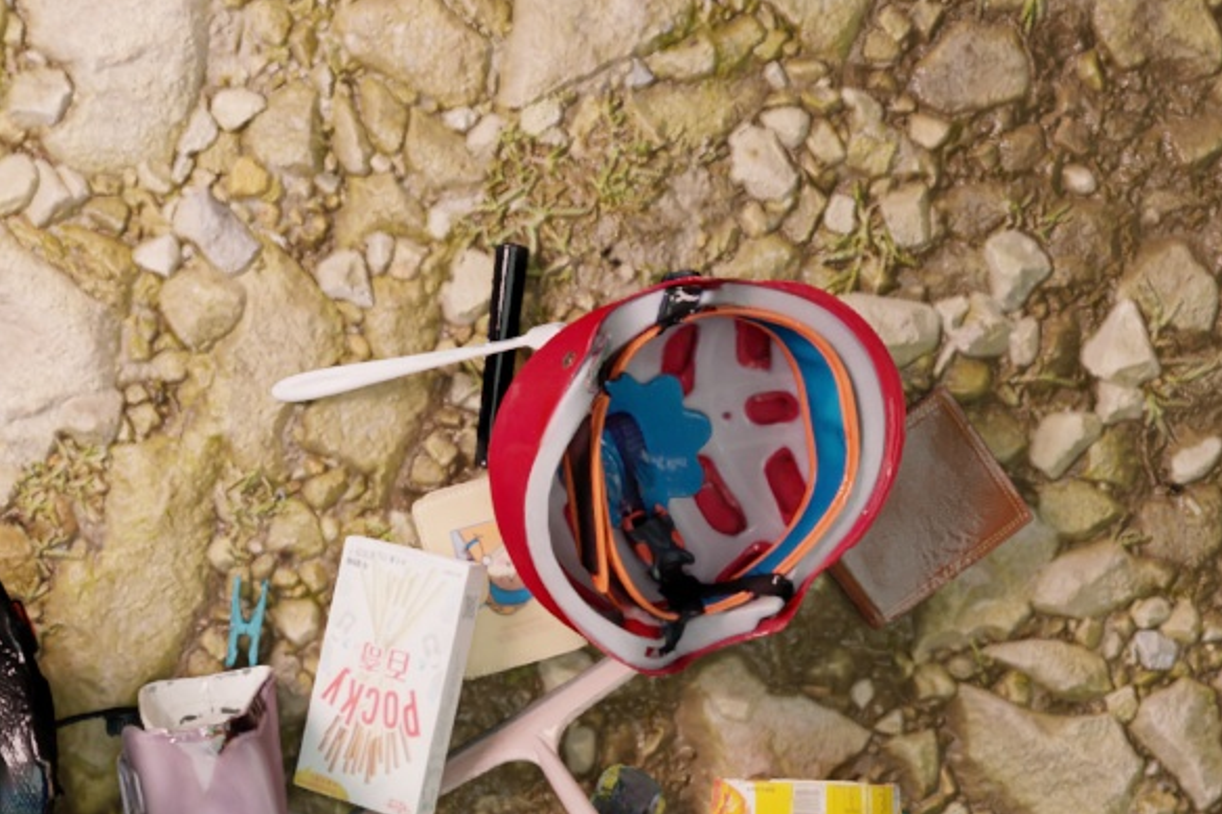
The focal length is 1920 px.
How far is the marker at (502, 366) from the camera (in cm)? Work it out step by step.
Opposite edges: (507, 241), (481, 463)
True size across the line of sight ~ 13.3 cm
Apparent size = sqrt((507 - 481)**2 + (463 - 241)**2) = 224 px
Depth = focal length * true size / apparent size = 1920 * 13.3 / 224 = 114.0 cm
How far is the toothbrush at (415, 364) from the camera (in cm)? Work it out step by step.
Opposite edges: (271, 392), (562, 329)
True size across the line of sight ~ 17.5 cm
Apparent size = sqrt((562 - 271)**2 + (392 - 329)**2) = 298 px
Depth = focal length * true size / apparent size = 1920 * 17.5 / 298 = 112.8 cm
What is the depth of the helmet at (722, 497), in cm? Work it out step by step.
Opposite edges: (487, 463), (900, 463)
True size across the line of sight ~ 23.6 cm
Apparent size = 900 - 487 = 413 px
Depth = focal length * true size / apparent size = 1920 * 23.6 / 413 = 109.7 cm
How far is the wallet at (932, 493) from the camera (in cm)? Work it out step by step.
Opposite edges: (831, 574), (995, 458)
True size across the line of sight ~ 12.2 cm
Apparent size = sqrt((995 - 831)**2 + (574 - 458)**2) = 201 px
Depth = focal length * true size / apparent size = 1920 * 12.2 / 201 = 116.5 cm
